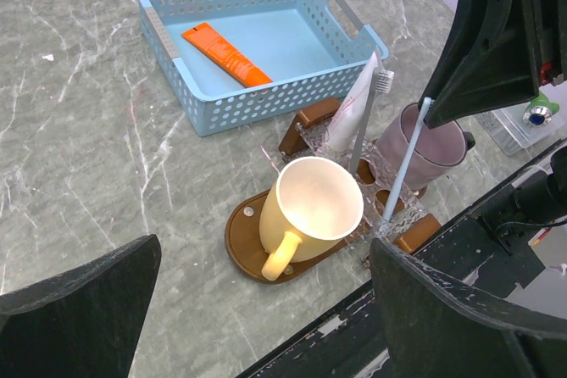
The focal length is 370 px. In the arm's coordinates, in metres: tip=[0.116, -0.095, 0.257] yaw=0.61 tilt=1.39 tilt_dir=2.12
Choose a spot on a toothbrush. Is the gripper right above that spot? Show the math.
Toothbrush: at (380, 85)
Spot straight below the gripper: (192, 334)
Offset right in the image ≈ 0.110 m
Offset up in the image ≈ 0.175 m
Image right, in the arm's axes = (cos(yaw), sin(yaw)) = (cos(0.61), sin(0.61)) = (0.820, 0.573)
Image up, in the arm's axes = (-sin(yaw), cos(yaw)) = (-0.573, 0.820)
Move = offset right * image right + offset up * image up = 0.110 * (0.820, 0.573) + 0.175 * (-0.573, 0.820) = (-0.010, 0.207) m
Goal = tip + move = (0.116, -0.095) + (-0.010, 0.207) = (0.106, 0.112) m
Distance to move = sqrt((-0.010)^2 + 0.207^2) = 0.207 m
Lined up (within 0.02 m)? 0.207 >= 0.02, so no
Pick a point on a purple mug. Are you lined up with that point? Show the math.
Purple mug: at (445, 142)
Spot straight below the gripper: (192, 334)
Offset right in the image ≈ 0.269 m
Offset up in the image ≈ 0.226 m
Image right, in the arm's axes = (cos(yaw), sin(yaw)) = (cos(0.61), sin(0.61)) = (0.820, 0.573)
Image up, in the arm's axes = (-sin(yaw), cos(yaw)) = (-0.573, 0.820)
Move = offset right * image right + offset up * image up = 0.269 * (0.820, 0.573) + 0.226 * (-0.573, 0.820) = (0.091, 0.339) m
Goal = tip + move = (0.116, -0.095) + (0.091, 0.339) = (0.207, 0.244) m
Distance to move = sqrt(0.091^2 + 0.339^2) = 0.351 m
Lined up (within 0.02 m)? 0.351 >= 0.02, so no
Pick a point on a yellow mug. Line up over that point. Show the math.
Yellow mug: at (313, 208)
Spot straight below the gripper: (192, 334)
Offset right in the image ≈ 0.102 m
Offset up in the image ≈ 0.121 m
Image right, in the arm's axes = (cos(yaw), sin(yaw)) = (cos(0.61), sin(0.61)) = (0.820, 0.573)
Image up, in the arm's axes = (-sin(yaw), cos(yaw)) = (-0.573, 0.820)
Move = offset right * image right + offset up * image up = 0.102 * (0.820, 0.573) + 0.121 * (-0.573, 0.820) = (0.014, 0.158) m
Goal = tip + move = (0.116, -0.095) + (0.014, 0.158) = (0.130, 0.063) m
Distance to move = sqrt(0.014^2 + 0.158^2) = 0.159 m
Lined up to begin with (within 0.02 m)? 0.159 >= 0.02, so no
